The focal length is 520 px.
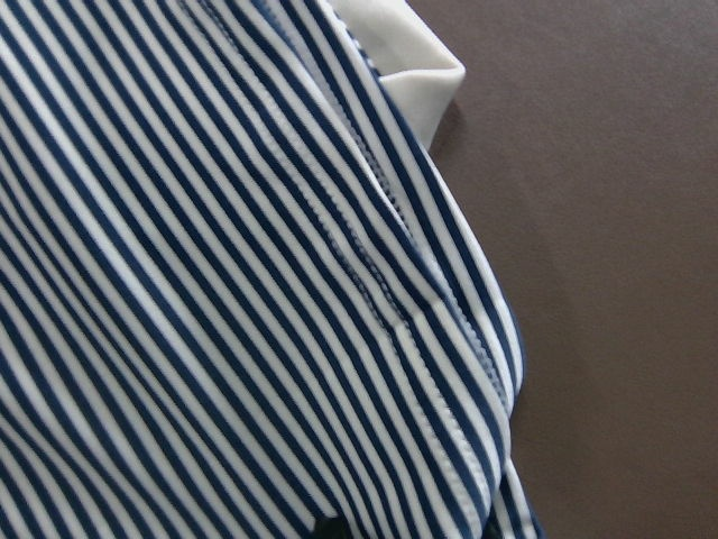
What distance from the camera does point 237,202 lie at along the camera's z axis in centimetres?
14.8

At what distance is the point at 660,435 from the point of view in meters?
0.15

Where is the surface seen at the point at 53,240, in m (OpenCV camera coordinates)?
(-0.087, -0.008, 0.146)

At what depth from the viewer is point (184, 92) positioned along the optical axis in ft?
0.49

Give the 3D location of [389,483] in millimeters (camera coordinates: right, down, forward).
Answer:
(8, 58, 140)

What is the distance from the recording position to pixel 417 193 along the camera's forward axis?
14.6 centimetres

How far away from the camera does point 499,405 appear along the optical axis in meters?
0.14

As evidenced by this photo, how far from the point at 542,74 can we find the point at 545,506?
0.426 ft

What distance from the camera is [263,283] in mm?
147

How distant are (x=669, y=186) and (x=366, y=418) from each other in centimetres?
11.5

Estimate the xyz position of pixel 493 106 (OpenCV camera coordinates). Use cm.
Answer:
(4.1, -5.0, 16.0)

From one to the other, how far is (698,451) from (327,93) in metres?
0.15

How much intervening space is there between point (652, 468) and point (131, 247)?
0.16 metres

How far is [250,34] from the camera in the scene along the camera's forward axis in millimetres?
151

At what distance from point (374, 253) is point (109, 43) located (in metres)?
0.10

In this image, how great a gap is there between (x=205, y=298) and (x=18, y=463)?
7.0 centimetres

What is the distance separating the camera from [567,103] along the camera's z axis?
16.0 centimetres

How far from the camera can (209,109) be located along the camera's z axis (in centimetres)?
15.0
